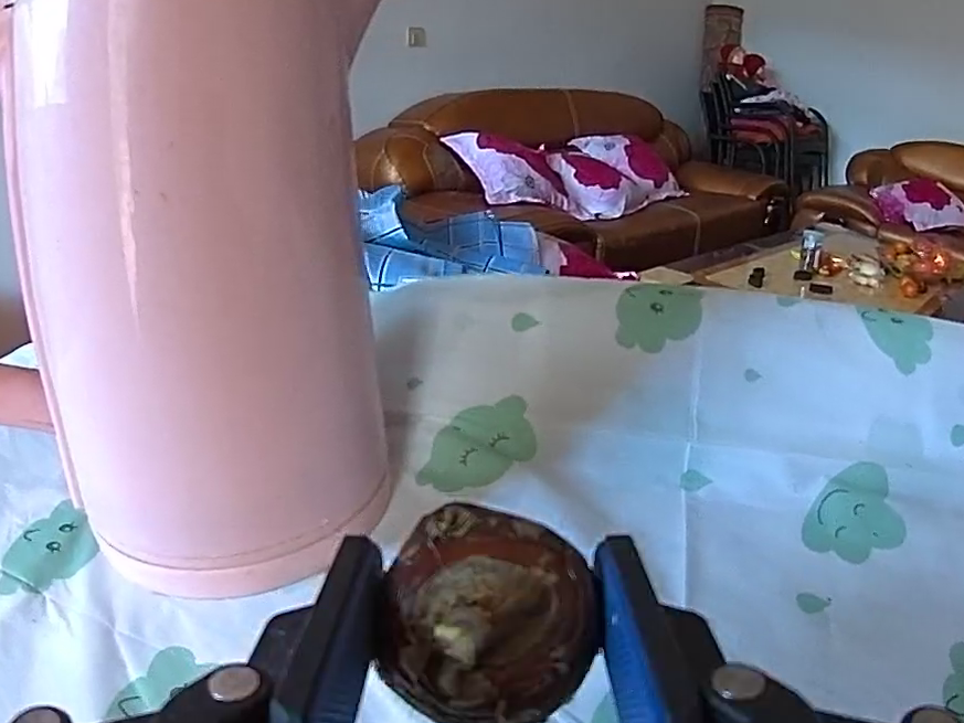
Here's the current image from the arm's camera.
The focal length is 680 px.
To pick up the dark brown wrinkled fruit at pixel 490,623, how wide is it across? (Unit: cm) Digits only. 3.7
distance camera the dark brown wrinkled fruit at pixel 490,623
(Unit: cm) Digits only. 9.9
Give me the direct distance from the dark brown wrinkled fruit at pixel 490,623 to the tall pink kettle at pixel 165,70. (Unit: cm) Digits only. 17.0
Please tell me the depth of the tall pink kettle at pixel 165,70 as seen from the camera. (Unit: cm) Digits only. 16.4
